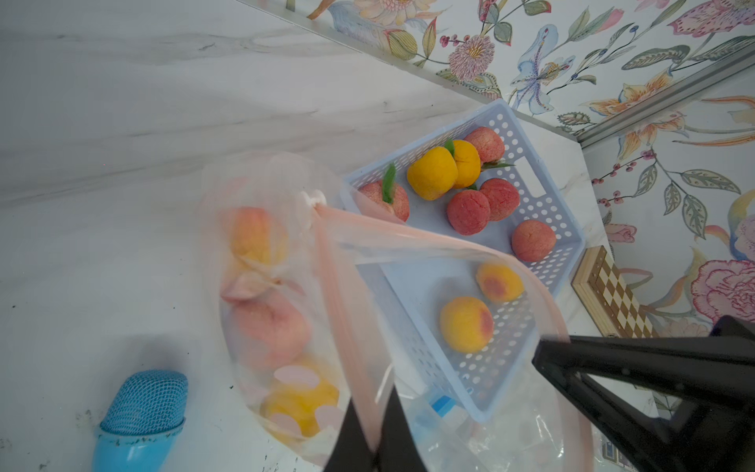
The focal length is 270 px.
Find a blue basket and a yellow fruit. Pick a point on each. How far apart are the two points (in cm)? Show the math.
Blue basket: at (473, 377), depth ≈ 28.8 cm
Yellow fruit: at (431, 174), depth ≈ 33.0 cm
Gap across the image ≈ 21.8 cm
Depth gap = 33.0 - 28.8 = 4.2 cm
Distance = sqrt(gap across the image^2 + depth gap^2) = sqrt(21.8^2 + 4.2^2) = 22.2 cm
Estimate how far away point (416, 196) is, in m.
0.37
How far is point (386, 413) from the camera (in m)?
0.07
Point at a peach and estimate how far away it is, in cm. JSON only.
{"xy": [499, 282], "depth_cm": 35.7}
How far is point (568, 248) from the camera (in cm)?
41.1
